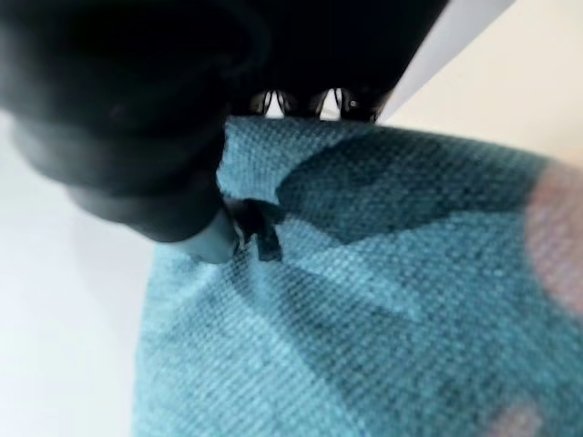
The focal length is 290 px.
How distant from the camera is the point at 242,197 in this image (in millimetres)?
104

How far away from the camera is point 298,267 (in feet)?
0.296

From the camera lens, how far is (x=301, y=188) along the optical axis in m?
0.091

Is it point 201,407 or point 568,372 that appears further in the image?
point 201,407

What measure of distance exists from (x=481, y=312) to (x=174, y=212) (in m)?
0.075

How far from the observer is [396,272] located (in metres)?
0.076

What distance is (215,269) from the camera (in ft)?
0.328

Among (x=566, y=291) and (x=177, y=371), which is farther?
(x=177, y=371)

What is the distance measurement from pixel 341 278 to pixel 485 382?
0.128 feet

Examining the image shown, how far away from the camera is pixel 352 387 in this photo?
68mm

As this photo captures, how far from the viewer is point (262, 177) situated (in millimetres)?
98

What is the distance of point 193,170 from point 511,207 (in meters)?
0.076

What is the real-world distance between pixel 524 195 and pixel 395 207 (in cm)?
2.9

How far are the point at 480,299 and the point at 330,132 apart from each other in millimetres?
60

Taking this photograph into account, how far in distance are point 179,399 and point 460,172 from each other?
0.101 m

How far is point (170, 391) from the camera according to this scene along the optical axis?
89 mm

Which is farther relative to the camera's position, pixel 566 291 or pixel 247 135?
pixel 247 135

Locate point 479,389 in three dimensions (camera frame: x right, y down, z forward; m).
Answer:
(0.043, 0.033, 0.061)

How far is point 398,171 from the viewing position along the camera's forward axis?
0.262 feet

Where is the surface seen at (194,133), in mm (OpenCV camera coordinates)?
(-16, -19, 55)

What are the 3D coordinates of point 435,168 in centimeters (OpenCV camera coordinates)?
(4.2, -1.7, 7.7)
